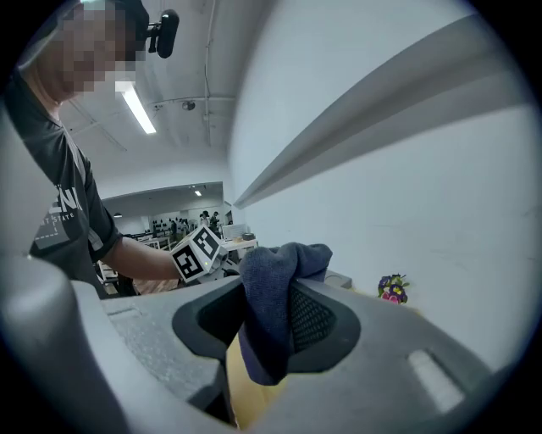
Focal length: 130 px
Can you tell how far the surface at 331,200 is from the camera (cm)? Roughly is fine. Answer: Around 61 centimetres.
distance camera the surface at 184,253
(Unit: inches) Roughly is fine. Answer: Around 8 inches.
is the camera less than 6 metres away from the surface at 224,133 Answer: Yep.
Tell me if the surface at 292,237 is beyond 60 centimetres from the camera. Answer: Yep.
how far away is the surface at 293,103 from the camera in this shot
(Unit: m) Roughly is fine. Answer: Around 0.49 metres.
